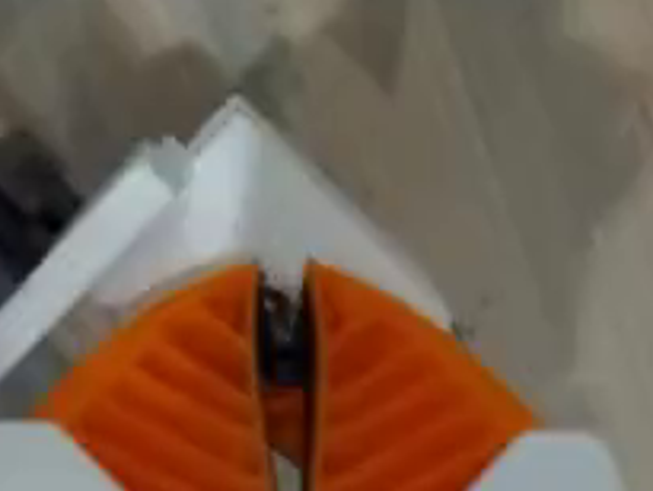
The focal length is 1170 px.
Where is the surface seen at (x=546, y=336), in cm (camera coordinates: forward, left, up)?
(37.6, -7.0, -2.9)

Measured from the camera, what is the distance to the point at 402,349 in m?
0.176

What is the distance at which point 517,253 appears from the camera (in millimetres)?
369

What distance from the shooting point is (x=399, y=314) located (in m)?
0.181

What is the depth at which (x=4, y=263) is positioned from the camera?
17.3 cm

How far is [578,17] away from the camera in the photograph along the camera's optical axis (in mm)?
347

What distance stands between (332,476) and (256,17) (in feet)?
0.705

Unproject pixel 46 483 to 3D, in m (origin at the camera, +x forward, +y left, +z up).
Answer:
(0.147, 0.036, -0.030)

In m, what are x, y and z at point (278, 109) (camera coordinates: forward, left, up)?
(0.359, 0.015, 0.041)

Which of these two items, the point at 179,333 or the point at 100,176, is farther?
the point at 100,176

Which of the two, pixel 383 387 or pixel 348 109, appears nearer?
pixel 383 387

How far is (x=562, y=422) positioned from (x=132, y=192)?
0.806 ft

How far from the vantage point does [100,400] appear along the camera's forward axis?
0.541 ft

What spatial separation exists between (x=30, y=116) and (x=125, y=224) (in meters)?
0.202

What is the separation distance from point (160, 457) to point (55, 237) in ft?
0.132

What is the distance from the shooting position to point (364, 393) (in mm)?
171

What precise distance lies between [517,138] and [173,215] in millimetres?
192

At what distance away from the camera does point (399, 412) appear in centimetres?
16.9

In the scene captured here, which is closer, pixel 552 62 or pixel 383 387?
pixel 383 387

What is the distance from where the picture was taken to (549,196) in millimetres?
363

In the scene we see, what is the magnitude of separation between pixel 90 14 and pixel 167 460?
8.82 inches
